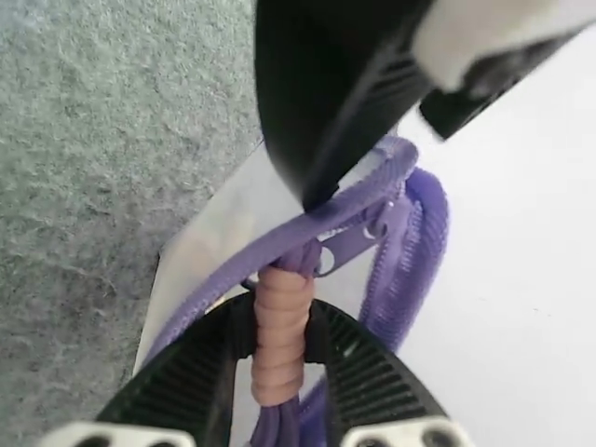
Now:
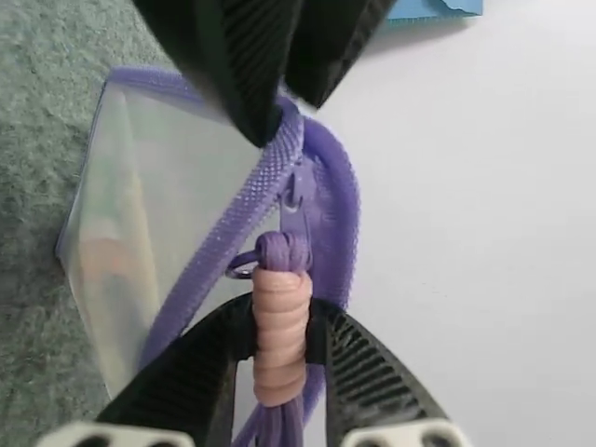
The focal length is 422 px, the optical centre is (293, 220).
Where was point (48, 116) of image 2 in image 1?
[167, 130]
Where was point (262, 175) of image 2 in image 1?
moved
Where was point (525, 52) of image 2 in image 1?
out of view
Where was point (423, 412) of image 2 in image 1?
on the gripper
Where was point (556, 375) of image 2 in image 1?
out of view
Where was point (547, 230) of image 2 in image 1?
out of view
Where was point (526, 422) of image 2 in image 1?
out of view
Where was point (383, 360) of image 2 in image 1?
on the gripper
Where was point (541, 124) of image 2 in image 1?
out of view
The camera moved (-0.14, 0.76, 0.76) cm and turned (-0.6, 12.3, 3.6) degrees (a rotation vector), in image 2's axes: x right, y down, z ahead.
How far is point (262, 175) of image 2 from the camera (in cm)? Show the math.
Same point in image 1: it moved, so can't triangulate
Estimated depth ≈ 11.0 cm
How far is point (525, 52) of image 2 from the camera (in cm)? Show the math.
Same point in image 1: out of view, so can't triangulate
Estimated depth ≈ 40.8 cm
